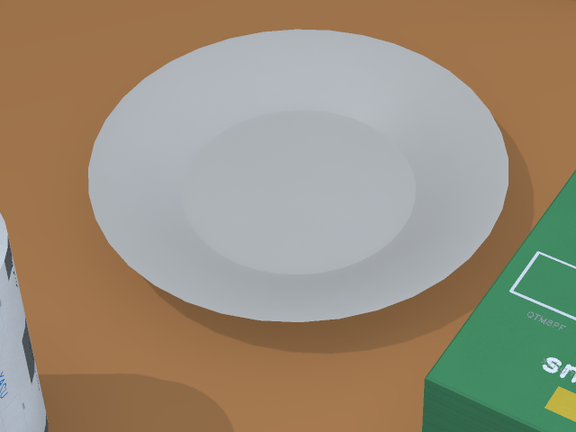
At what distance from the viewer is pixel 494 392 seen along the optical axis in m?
0.540

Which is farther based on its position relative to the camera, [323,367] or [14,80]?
[14,80]

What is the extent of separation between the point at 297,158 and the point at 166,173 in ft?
0.184

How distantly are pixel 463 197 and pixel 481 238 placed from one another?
0.098 ft

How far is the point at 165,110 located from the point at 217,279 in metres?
0.101

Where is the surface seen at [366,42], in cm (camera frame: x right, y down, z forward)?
(3.5, -7.7, 74.2)

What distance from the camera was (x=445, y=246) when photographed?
0.659 meters

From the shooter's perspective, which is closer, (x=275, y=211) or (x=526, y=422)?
(x=526, y=422)

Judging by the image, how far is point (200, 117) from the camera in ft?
2.378

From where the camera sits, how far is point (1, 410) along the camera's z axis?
56.3 cm

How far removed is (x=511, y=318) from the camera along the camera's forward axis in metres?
0.562

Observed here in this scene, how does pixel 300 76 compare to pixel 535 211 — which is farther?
pixel 300 76

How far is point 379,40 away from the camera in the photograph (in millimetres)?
742

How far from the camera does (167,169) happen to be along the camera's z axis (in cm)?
70.4

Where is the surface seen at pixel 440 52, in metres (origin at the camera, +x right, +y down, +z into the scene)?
(0.070, -0.075, 0.764)

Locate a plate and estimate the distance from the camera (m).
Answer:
[298,175], 0.704 m

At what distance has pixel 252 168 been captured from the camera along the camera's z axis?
2.323 ft

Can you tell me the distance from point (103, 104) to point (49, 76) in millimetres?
33
